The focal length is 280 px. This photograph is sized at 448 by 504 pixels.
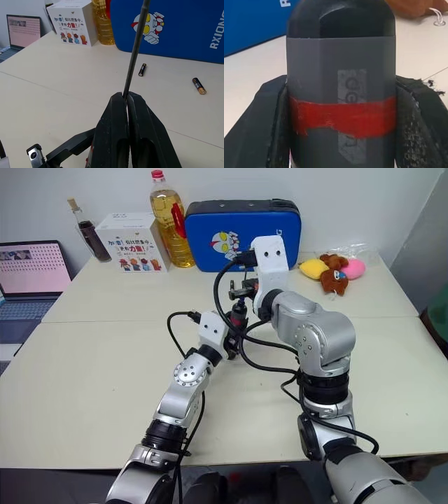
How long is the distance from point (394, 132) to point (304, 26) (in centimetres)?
4.2

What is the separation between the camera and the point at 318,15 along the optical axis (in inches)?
3.00

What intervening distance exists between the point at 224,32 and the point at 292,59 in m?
0.35

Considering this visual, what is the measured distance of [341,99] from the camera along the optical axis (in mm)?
77

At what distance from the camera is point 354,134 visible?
7.9 centimetres

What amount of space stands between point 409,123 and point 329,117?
2.2 cm

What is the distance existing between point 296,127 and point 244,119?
18 mm

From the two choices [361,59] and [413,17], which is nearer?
[361,59]

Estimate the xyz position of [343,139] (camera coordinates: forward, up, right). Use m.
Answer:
(0.079, -0.015, 0.002)

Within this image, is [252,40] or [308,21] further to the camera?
[252,40]

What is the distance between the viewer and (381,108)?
80 millimetres

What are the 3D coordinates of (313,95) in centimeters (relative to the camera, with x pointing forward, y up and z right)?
(7.9, -0.3, -0.6)

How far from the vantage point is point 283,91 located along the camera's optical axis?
0.09m

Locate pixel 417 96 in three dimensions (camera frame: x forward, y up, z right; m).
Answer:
(0.077, -0.003, 0.022)

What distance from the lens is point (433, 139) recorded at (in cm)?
6.6

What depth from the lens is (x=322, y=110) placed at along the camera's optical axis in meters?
0.08

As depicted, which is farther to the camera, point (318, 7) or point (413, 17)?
point (413, 17)

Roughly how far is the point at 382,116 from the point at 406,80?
0.02 meters

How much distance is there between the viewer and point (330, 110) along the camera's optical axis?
0.256 ft

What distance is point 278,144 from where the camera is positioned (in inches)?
2.67
